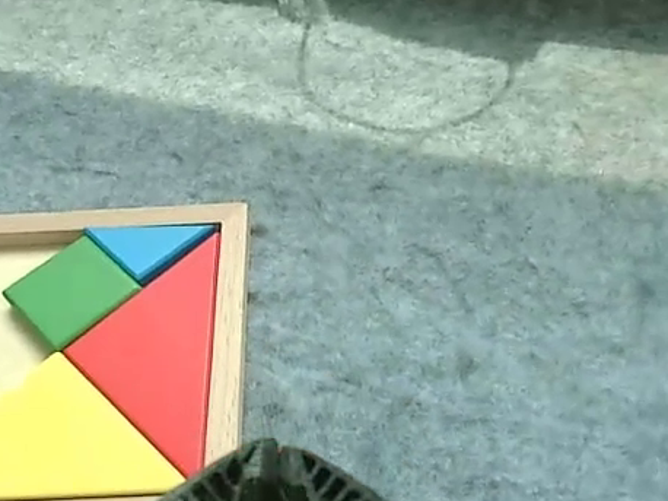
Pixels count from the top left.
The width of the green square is 35 mm.
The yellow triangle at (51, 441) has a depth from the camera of 197 mm.
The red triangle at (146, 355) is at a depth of 212 mm.
